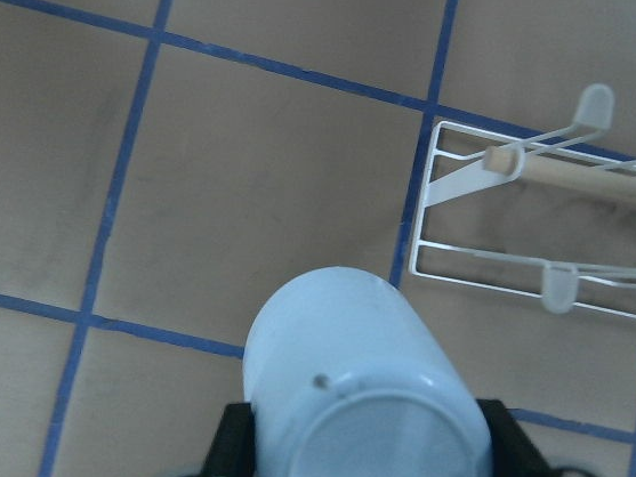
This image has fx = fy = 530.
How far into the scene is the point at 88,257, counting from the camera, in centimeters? 42.3
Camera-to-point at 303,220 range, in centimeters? 43.7
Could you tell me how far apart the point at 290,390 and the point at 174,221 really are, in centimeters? 32.0
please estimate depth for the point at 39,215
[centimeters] 42.1
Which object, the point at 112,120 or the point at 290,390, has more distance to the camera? point at 112,120
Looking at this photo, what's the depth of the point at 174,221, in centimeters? 42.9
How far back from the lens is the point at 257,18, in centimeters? 43.7
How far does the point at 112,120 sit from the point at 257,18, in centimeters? 14.4
